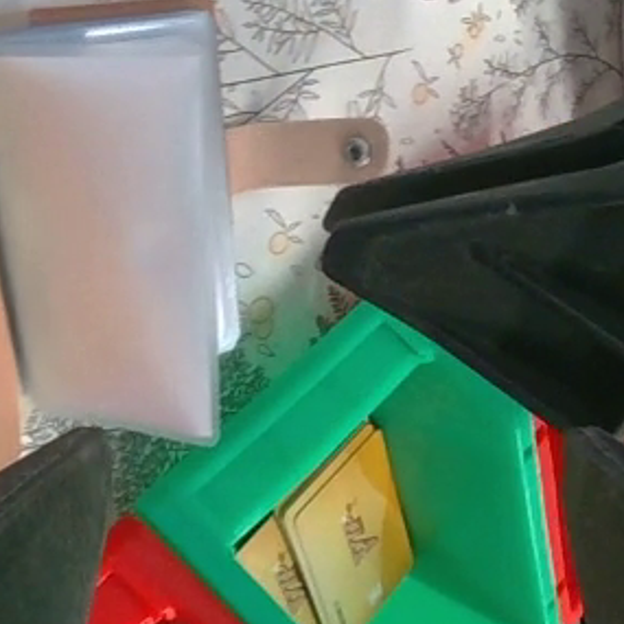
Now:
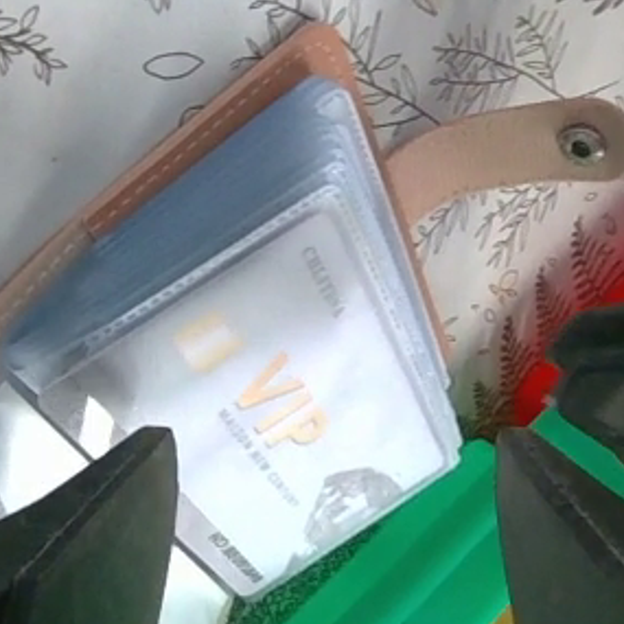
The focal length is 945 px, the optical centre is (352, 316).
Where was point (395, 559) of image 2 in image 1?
[260, 394]
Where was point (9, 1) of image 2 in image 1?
out of view
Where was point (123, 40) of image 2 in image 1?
out of view
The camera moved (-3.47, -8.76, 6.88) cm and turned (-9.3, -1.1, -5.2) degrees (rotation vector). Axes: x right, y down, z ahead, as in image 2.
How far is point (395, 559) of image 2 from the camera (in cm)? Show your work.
Same point in image 1: (260, 394)
Lens distortion: small
Corrected for the turn = (260, 394) rotated by (9.3, 1.1, 5.2) degrees = (279, 233)
Parallax in y = 233 - 559 = -326 px
Pixels from centre = 233 - 316 = -83 px
Depth = (focal length * move down - pixels from centre * move ahead) / parallax = (945 * (-8.76) - (-83) * 6.88) / (-326) = (-8278.2 - (-571.04)) / (-326) = -7707.16 / (-326) = 23.6 cm
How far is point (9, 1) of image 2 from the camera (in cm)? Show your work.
Same point in image 1: out of view, so can't triangulate
Estimated depth ~ 13.0 cm
